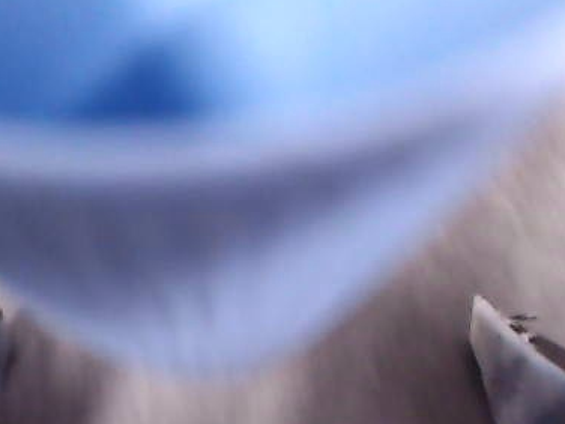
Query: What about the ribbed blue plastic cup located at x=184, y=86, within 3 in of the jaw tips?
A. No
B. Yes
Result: B
